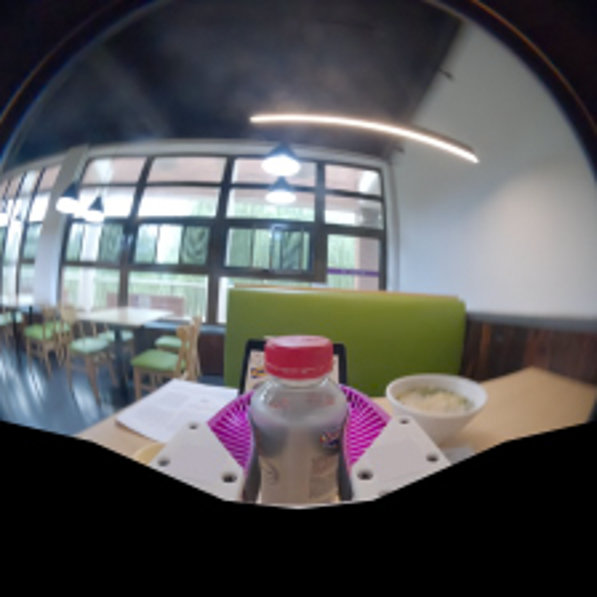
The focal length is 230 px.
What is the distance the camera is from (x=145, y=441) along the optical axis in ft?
0.822

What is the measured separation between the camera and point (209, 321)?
2.704 metres

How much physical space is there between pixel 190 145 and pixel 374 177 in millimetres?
2622

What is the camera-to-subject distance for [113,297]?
94.10 inches

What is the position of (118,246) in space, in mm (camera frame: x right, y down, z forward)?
(-2480, -693, 2391)

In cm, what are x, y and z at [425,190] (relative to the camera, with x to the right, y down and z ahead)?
(114.3, -97.4, 173.8)

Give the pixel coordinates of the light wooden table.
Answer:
(521,406)

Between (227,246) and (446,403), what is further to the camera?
(227,246)

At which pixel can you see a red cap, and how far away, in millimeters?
(299, 355), 97 millimeters

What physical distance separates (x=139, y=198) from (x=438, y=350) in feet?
11.953

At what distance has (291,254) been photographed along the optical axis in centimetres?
277.8

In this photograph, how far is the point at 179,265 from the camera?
2614 millimetres

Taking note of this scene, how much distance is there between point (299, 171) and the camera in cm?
279.0

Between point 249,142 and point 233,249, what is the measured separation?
1.512 m

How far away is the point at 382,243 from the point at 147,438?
3039 mm

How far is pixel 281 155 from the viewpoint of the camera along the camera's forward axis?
1.555 meters

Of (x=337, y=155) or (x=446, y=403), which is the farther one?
(x=337, y=155)

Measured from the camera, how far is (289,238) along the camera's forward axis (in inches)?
109.26

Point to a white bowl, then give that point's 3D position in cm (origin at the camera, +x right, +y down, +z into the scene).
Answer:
[435,403], at (23.8, 18.7, 32.5)

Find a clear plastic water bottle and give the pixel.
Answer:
(297, 427)

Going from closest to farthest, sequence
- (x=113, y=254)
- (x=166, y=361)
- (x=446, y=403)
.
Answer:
1. (x=446, y=403)
2. (x=166, y=361)
3. (x=113, y=254)
